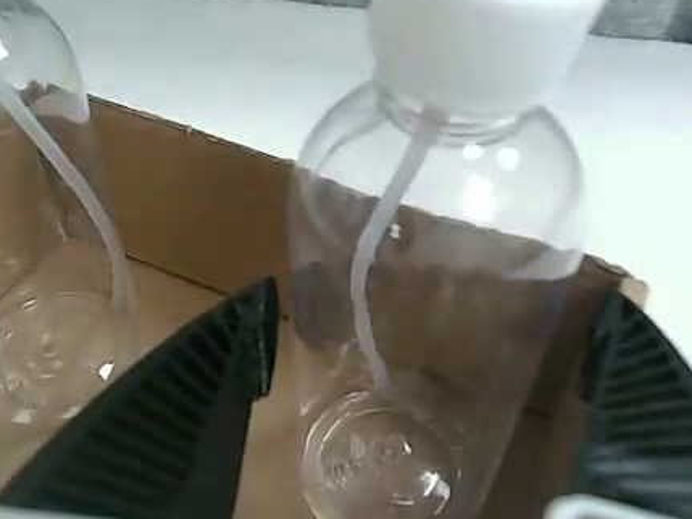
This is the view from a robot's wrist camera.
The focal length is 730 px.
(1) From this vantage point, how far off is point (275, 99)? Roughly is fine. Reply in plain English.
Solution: Along the camera's viewing axis, point (275, 99) is 28 centimetres out.
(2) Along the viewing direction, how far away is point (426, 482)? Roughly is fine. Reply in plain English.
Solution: The distance between the camera and point (426, 482) comes out to 17 centimetres.
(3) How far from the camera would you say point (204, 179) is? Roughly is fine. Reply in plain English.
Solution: Seen from the camera, point (204, 179) lies at a depth of 18 centimetres.
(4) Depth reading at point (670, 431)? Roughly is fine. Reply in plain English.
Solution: In camera coordinates, point (670, 431) has a depth of 9 centimetres.
